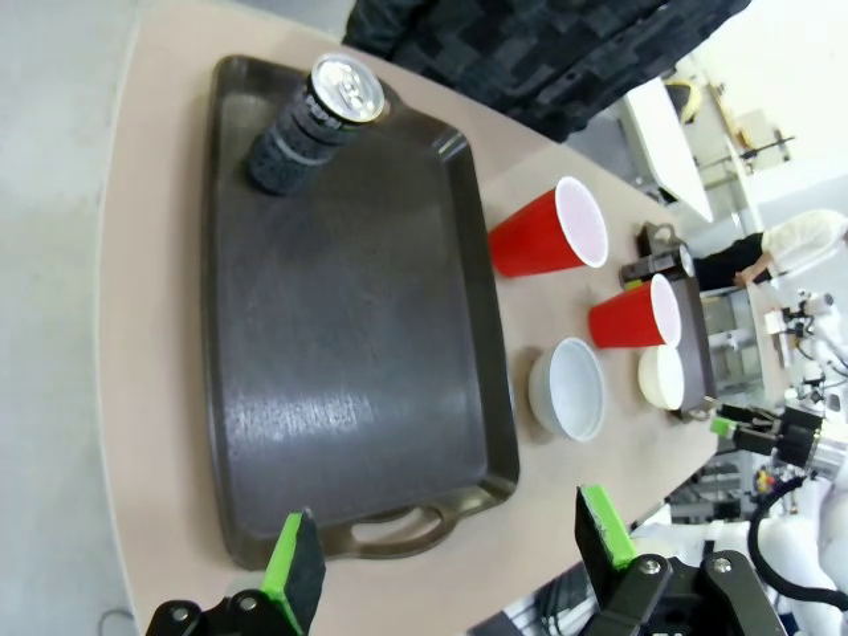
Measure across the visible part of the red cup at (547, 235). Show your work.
Physical span ≈ 7.8 cm
Endpoints: (543, 194), (552, 270)
Apparent span = √((552 - 543)² + (270 - 194)²) = 77 px
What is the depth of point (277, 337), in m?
0.346
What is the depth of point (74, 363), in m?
0.795
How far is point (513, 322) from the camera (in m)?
0.519
